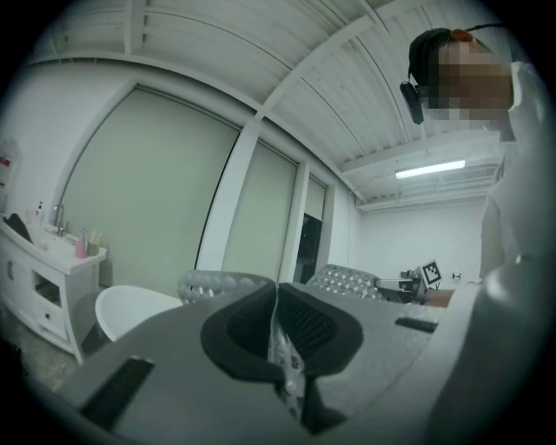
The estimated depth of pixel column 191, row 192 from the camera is 4ft.
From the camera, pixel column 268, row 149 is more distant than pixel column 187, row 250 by 2ft.
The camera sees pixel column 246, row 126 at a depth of 5ft.
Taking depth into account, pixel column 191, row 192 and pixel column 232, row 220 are 2ft apart.
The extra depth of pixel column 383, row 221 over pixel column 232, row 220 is 5ft.
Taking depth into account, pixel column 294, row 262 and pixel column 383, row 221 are 9ft apart.
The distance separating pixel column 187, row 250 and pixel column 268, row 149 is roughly 6ft.
